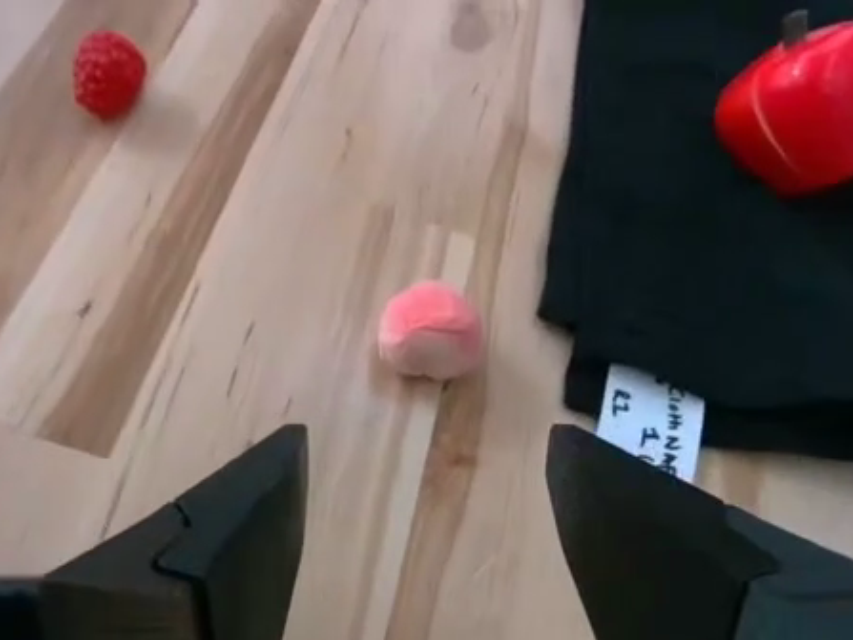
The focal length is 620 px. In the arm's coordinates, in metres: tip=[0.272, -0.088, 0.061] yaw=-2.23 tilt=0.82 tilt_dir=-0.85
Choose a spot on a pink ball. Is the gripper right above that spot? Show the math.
Pink ball: at (428, 321)
Going straight down, the gripper lands at: (364, 532)
Error right in the image ≈ 0.013 m
Error up in the image ≈ 0.054 m
Image right, in the arm's axes = (cos(yaw), sin(yaw)) = (cos(-2.23), sin(-2.23)) = (-0.612, -0.790)
Image up, in the arm's axes = (-sin(yaw), cos(yaw)) = (0.790, -0.612)
Move = error right × image right + error up × image up = 0.013 × (-0.612, -0.790) + 0.054 × (0.790, -0.612) = (0.035, -0.043) m
New position = tip + move = (0.272, -0.088) + (0.035, -0.043) = (0.307, -0.131) m
Length of the move = √(0.035² + (-0.043)²) = 0.055 m
Lined up (within 0.02 m)? 0.055 ≥ 0.02, so no
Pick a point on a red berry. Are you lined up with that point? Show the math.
Red berry: at (109, 64)
Going straight down, the gripper lands at: (364, 532)
Error right in the image ≈ -0.092 m
Error up in the image ≈ 0.144 m
Image right, in the arm's axes = (cos(yaw), sin(yaw)) = (cos(-2.23), sin(-2.23)) = (-0.612, -0.790)
Image up, in the arm's axes = (-sin(yaw), cos(yaw)) = (0.790, -0.612)
Move = error right × image right + error up × image up = -0.092 × (-0.612, -0.790) + 0.144 × (0.790, -0.612) = (0.170, -0.015) m
New position = tip + move = (0.272, -0.088) + (0.170, -0.015) = (0.442, -0.103) m
Length of the move = √(0.170² + (-0.015)²) = 0.171 m
Lined up (within 0.02 m)? 0.171 ≥ 0.02, so no
